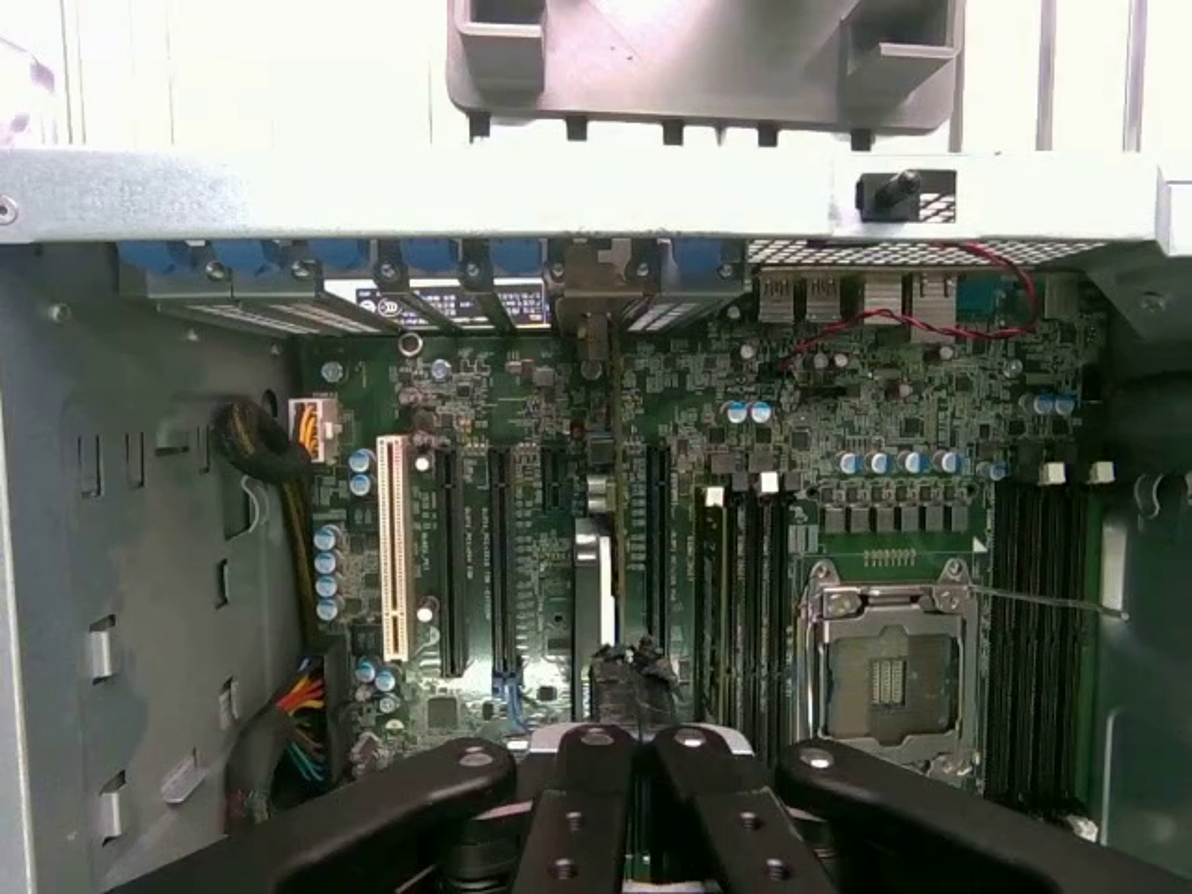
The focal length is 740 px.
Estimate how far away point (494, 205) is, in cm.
13.5
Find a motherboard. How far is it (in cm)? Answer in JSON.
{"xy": [742, 507], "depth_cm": 28.9}
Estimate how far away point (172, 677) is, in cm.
19.8
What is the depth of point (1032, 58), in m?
0.308
